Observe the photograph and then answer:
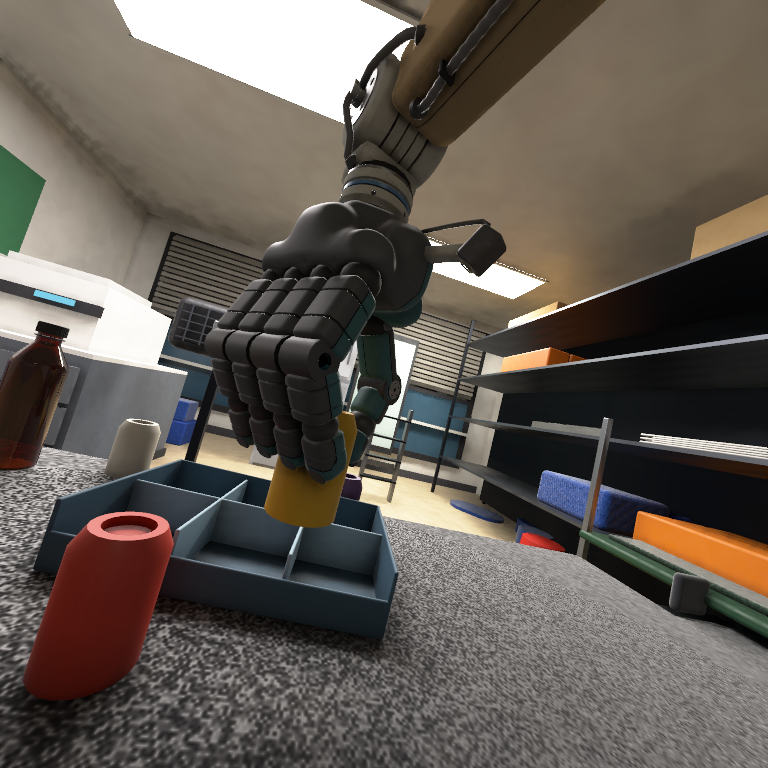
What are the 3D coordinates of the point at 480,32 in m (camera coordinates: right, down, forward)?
(0.054, -0.196, 0.180)

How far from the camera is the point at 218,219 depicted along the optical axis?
4.669 m

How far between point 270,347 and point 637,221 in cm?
363.1

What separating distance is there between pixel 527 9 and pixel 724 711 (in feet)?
1.961

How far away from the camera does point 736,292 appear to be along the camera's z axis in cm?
216.3

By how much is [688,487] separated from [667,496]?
17.0 centimetres

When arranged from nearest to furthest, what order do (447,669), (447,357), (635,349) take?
1. (447,669)
2. (635,349)
3. (447,357)

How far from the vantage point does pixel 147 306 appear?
2898 mm

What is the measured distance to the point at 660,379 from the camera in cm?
253.8

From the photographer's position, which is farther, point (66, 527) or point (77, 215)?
point (77, 215)

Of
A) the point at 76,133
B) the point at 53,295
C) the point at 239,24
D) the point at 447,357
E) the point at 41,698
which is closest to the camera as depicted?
the point at 41,698

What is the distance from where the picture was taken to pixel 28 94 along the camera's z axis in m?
3.030

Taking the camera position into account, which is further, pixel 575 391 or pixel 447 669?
pixel 575 391

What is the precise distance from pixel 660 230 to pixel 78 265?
250.46 inches

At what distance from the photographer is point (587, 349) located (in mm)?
3752

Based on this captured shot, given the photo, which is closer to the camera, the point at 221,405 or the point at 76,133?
the point at 76,133

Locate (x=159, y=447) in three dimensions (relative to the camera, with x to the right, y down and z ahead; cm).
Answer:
(-221.0, 62.5, 318.1)

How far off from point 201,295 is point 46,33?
2877 mm

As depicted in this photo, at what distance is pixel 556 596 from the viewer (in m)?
0.479

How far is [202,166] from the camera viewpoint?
11.576ft

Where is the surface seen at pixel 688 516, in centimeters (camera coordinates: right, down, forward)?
(222.9, 97.0, 236.7)

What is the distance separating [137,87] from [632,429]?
5.211 metres

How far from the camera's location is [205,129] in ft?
9.736
